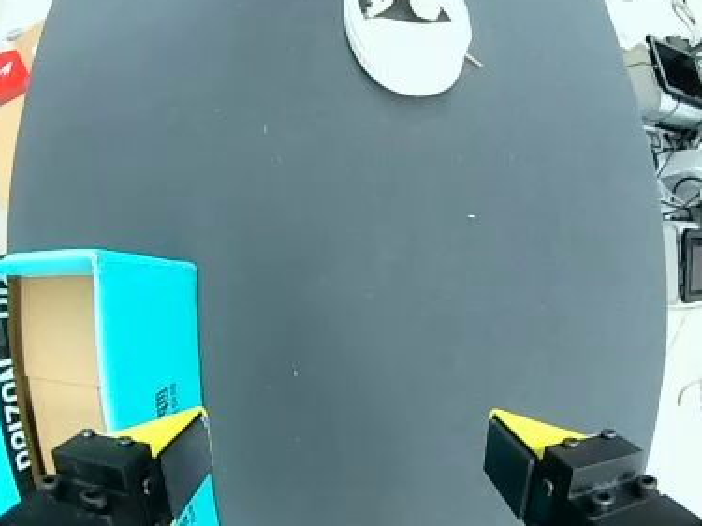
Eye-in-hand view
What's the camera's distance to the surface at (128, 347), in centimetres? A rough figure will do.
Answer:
approximately 19 cm
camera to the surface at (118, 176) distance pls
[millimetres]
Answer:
approximately 311 mm
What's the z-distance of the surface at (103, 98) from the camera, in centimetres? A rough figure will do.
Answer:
approximately 31 cm
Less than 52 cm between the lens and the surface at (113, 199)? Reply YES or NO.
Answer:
YES
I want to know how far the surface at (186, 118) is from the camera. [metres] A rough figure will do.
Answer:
approximately 0.31 m
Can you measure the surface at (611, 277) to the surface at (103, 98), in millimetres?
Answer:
approximately 525 mm
